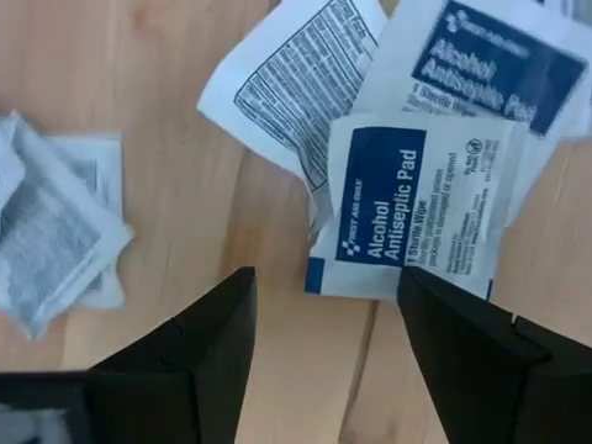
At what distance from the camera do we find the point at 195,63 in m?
0.109

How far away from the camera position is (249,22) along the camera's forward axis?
106 millimetres

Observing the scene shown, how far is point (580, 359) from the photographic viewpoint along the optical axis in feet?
0.195

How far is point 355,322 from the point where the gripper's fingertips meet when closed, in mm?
12

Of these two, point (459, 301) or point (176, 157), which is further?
point (176, 157)

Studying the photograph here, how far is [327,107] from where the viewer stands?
101mm

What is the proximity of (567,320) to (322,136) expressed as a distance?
0.082 metres

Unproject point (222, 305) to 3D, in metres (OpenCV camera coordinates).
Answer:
(-0.015, 0.017, 0.081)

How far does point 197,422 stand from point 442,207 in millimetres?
74

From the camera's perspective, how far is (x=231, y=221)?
0.113m

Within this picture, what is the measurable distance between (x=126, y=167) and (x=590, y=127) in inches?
4.83

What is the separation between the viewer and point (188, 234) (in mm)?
115

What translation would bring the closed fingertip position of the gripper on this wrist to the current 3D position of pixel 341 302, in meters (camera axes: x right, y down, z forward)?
(0.001, 0.004, 0.003)

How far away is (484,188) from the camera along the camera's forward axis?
10.1 cm

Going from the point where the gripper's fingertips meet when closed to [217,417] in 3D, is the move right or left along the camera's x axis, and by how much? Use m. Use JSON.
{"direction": "left", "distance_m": 0.026}

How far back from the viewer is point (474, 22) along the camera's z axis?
0.097 metres

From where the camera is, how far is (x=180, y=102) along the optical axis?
111mm

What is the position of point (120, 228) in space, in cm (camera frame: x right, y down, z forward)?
(-4.9, 0.2, 11.3)

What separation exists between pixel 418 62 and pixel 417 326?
6.5 centimetres

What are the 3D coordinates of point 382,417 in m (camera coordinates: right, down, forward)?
(0.025, 0.056, 0.115)

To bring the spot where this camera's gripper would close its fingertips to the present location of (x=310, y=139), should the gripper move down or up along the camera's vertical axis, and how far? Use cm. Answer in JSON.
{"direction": "up", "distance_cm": 3.9}

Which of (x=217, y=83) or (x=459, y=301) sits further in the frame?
(x=217, y=83)

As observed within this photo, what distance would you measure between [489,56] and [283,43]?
0.166 feet
